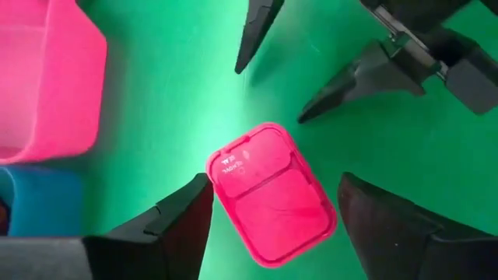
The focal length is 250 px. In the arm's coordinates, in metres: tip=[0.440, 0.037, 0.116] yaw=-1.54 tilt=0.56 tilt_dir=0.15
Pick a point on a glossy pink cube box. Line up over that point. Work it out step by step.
Glossy pink cube box: at (275, 202)
Where the gripper would land: (274, 187)
Gap right in the image ≈ 0.001 m
Gap up in the image ≈ -0.008 m
Image right, in the arm's axes = (cos(yaw), sin(yaw)) = (cos(-1.54), sin(-1.54)) = (0.031, -1.000)
Image up, in the arm's axes = (-sin(yaw), cos(yaw)) = (1.000, 0.031)
Move = gap right × image right + gap up × image up = 0.001 × (0.031, -1.000) + (-0.008) × (1.000, 0.031) = (-0.008, -0.001) m
New position = tip + move = (0.440, 0.037) + (-0.008, -0.001) = (0.432, 0.036) m
Distance to move = √((-0.008)² + (-0.001)²) = 0.008 m
Lined up to begin with (within 0.02 m)? 0.008 < 0.02, so yes
